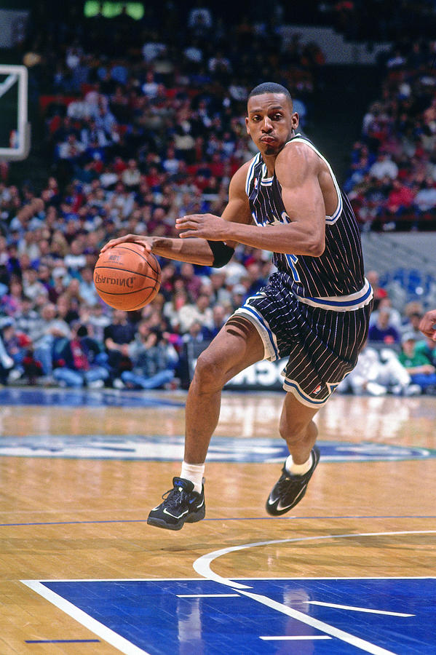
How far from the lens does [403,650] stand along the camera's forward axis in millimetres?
3027

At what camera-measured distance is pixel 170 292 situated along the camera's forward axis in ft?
55.0

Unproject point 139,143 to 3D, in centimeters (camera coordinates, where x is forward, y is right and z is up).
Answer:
(2078, -171, 401)

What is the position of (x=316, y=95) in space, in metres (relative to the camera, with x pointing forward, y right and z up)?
(23.80, 2.47, 5.78)

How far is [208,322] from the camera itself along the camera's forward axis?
1591 cm

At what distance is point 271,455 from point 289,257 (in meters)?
3.66

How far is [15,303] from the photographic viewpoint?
15539 mm

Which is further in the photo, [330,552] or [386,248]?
[386,248]

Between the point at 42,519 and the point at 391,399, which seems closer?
the point at 42,519

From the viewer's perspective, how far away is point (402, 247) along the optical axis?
20.1 m

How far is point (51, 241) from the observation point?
17.3 meters

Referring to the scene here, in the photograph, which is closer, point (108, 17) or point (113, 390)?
point (113, 390)

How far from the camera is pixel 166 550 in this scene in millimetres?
4617

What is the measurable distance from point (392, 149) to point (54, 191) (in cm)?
813

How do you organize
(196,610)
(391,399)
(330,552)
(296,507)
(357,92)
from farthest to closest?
(357,92) → (391,399) → (296,507) → (330,552) → (196,610)

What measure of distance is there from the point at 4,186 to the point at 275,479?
13.0m

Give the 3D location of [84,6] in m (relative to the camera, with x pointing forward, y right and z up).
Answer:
(22.81, -3.18, 7.68)

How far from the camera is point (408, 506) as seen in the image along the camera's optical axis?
5.99 metres

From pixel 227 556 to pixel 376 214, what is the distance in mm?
16938

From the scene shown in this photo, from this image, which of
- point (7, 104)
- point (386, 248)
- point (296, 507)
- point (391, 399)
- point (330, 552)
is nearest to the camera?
point (330, 552)

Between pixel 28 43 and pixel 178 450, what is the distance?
15.0 metres

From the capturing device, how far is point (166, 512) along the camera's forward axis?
4602mm

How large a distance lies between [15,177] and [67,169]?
1084 mm
